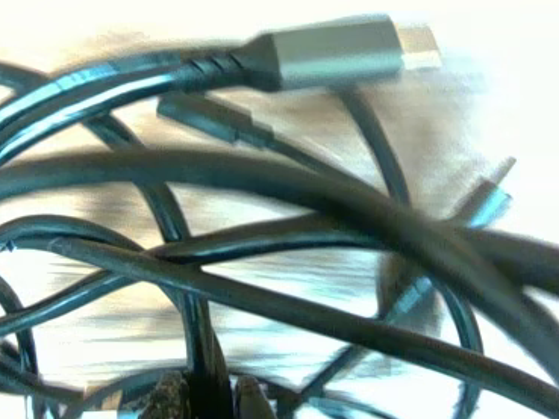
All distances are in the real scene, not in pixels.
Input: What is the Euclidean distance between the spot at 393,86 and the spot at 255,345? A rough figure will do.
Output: 4 in
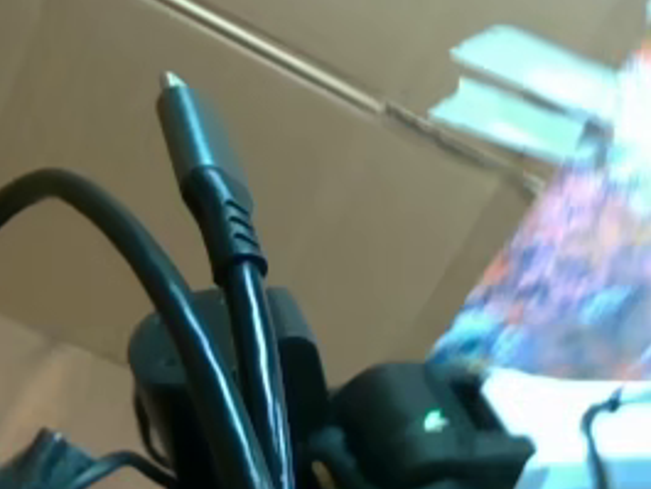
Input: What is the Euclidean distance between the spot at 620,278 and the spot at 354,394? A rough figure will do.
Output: 31 in
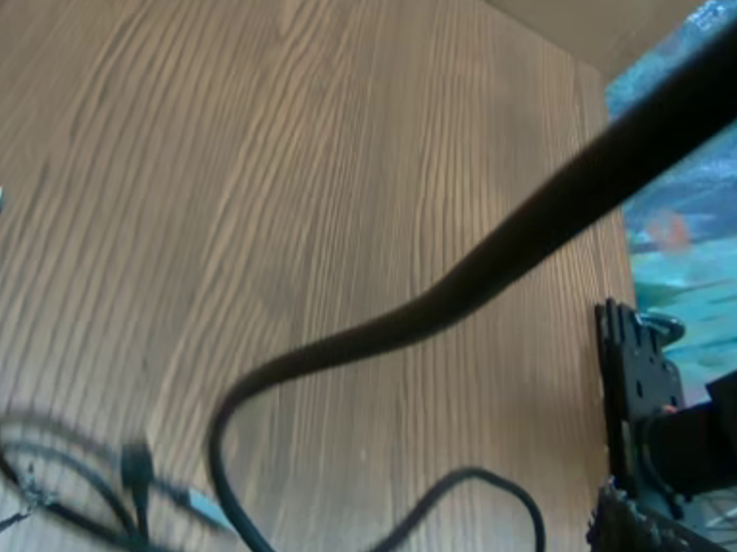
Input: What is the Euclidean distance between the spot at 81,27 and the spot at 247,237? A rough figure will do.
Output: 8 in
